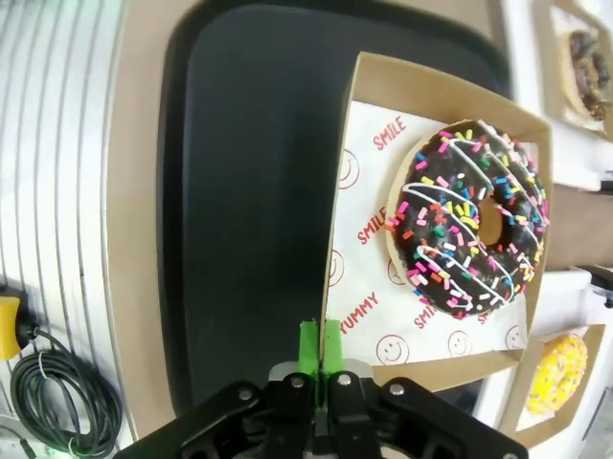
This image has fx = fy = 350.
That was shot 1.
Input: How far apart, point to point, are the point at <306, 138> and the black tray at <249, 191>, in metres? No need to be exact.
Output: The actual distance between the point at <306, 138> and the black tray at <249, 191> is close to 0.05 m.
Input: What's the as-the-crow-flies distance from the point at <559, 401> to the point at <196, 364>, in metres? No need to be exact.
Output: In the real scene, the point at <559, 401> and the point at <196, 364> are separated by 0.36 m, point to point.
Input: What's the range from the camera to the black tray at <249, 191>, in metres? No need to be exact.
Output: The black tray at <249, 191> has a depth from the camera of 0.22 m.
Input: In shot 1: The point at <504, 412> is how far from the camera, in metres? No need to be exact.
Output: From the lens, the point at <504, 412> is about 0.29 m away.
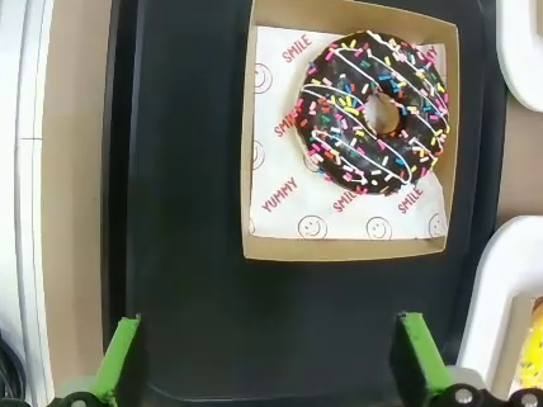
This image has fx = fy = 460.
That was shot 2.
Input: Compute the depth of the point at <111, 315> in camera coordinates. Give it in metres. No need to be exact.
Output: As far as I can tell, the point at <111, 315> is 0.26 m from the camera.
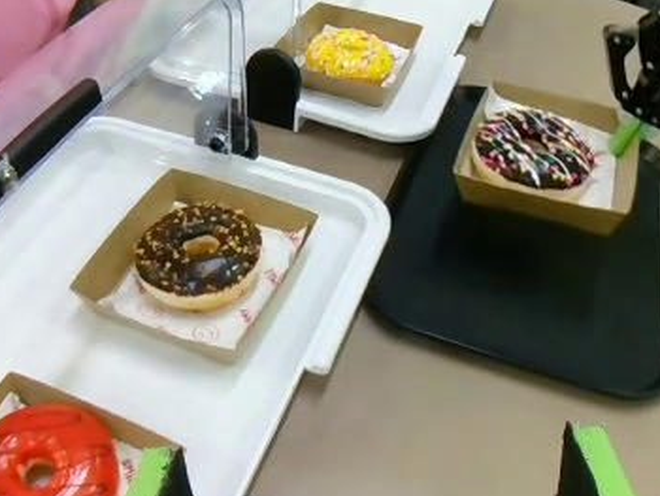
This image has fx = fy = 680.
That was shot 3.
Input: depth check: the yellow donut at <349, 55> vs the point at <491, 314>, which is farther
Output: Of the yellow donut at <349, 55> and the point at <491, 314>, the camera is farther from the yellow donut at <349, 55>.
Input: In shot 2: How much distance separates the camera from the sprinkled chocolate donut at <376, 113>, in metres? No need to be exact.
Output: The distance from the camera to the sprinkled chocolate donut at <376, 113> is 0.25 m.
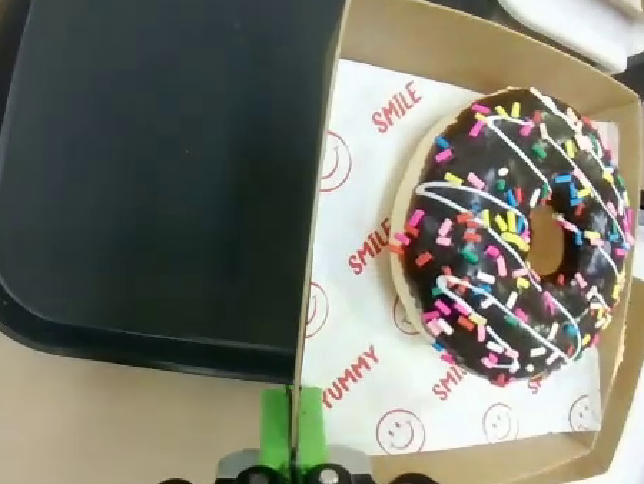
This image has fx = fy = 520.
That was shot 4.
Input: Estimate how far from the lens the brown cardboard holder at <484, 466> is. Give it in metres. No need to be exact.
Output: The z-distance from the camera to the brown cardboard holder at <484, 466> is 0.16 m.
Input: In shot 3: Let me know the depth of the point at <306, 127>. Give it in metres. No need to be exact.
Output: The distance between the camera and the point at <306, 127> comes out to 0.65 m.
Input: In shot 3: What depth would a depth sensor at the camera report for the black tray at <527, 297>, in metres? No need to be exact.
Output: The estimated depth of the black tray at <527, 297> from the camera is 0.52 m.
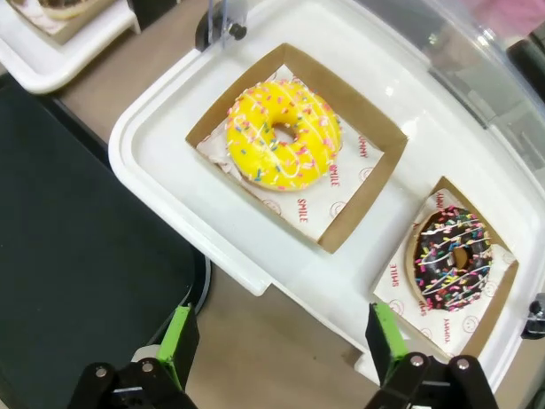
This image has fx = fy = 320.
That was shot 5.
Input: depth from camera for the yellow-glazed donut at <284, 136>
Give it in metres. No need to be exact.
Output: The yellow-glazed donut at <284, 136> has a depth from the camera of 0.26 m.
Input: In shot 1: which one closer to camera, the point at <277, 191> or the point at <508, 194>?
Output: Of the point at <277, 191> and the point at <508, 194>, the shallower in depth is the point at <508, 194>.
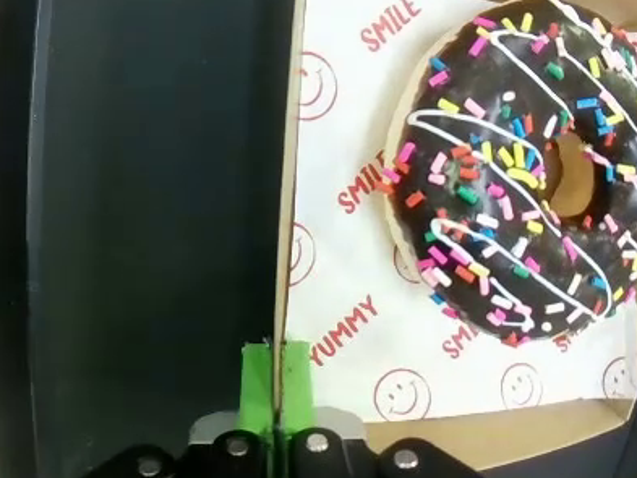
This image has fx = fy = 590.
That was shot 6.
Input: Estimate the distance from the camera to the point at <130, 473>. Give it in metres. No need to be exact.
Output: In camera coordinates, the point at <130, 473> has a depth of 0.09 m.
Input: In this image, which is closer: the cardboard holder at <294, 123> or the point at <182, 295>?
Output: Measured from the camera, the closer of the cardboard holder at <294, 123> and the point at <182, 295> is the cardboard holder at <294, 123>.
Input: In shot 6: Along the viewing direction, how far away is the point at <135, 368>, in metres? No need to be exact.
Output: Measured from the camera, the point at <135, 368> is 0.16 m away.
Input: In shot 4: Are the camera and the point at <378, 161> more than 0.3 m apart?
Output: nope
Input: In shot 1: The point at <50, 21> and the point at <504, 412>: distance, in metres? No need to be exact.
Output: In the real scene, the point at <50, 21> and the point at <504, 412> are separated by 0.69 m, point to point.
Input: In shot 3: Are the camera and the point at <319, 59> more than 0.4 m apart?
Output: yep
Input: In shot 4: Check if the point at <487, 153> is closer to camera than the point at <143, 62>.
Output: yep
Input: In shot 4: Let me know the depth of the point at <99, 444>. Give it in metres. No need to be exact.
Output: Relative to the camera, the point at <99, 444> sits at a depth of 0.25 m.
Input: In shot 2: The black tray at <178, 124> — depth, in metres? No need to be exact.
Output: Seen from the camera, the black tray at <178, 124> lies at a depth of 0.26 m.
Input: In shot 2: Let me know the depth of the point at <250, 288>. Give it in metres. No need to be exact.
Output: The estimated depth of the point at <250, 288> from the camera is 0.29 m.
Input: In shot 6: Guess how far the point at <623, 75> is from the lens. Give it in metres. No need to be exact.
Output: The point at <623, 75> has a depth from the camera of 0.13 m.
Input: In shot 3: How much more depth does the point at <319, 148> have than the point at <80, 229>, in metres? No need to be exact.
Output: The point at <319, 148> is more remote from the camera than the point at <80, 229> by 0.10 m.
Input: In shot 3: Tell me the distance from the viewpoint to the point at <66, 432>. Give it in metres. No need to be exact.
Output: The depth of the point at <66, 432> is 0.37 m.
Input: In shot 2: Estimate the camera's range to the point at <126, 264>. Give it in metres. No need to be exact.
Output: The distance from the camera to the point at <126, 264> is 0.27 m.
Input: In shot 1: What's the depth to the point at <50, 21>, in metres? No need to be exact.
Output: From where the picture was taken, the point at <50, 21> is about 0.27 m away.
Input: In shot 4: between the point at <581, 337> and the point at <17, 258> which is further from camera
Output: Out of the point at <581, 337> and the point at <17, 258>, the one further from the camera is the point at <17, 258>.
